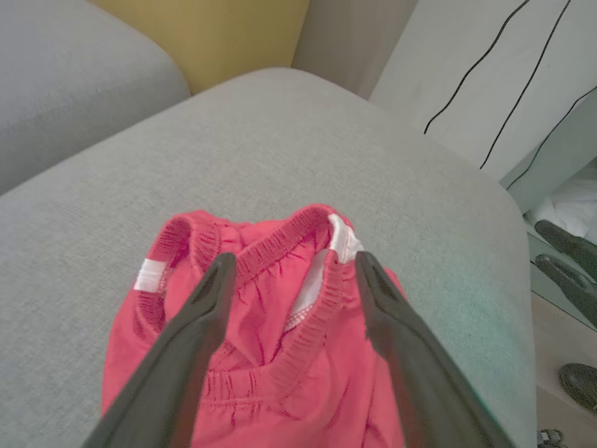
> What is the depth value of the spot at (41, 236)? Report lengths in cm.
~22.3 cm
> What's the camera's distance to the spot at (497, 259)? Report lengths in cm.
~37.3 cm
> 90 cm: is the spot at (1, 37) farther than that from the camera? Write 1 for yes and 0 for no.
0
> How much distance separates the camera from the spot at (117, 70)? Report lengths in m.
~0.471 m
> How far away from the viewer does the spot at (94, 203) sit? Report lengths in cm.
~25.4 cm
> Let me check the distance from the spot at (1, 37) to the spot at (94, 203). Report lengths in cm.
~38.0 cm
